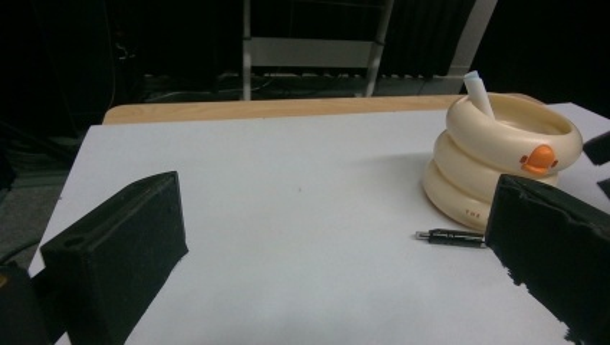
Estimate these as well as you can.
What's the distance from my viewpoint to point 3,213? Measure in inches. Roughly 39.7 in from the viewpoint.
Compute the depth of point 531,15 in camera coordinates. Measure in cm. Point 531,15 sits about 115.1 cm away.
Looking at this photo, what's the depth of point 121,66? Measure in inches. I'd estimate 53.8 in.
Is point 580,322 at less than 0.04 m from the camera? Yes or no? no
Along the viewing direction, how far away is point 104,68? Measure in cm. About 115.7 cm from the camera.
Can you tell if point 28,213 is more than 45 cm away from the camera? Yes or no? yes
